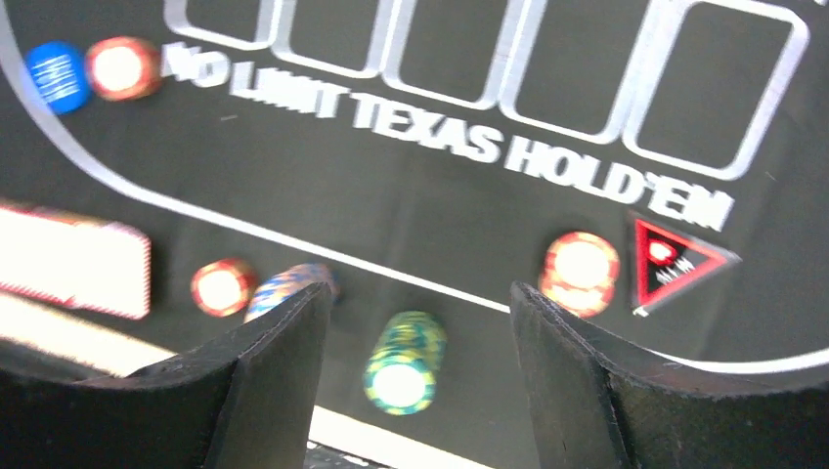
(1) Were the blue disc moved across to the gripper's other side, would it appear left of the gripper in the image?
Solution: No
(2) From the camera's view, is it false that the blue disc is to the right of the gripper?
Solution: Yes
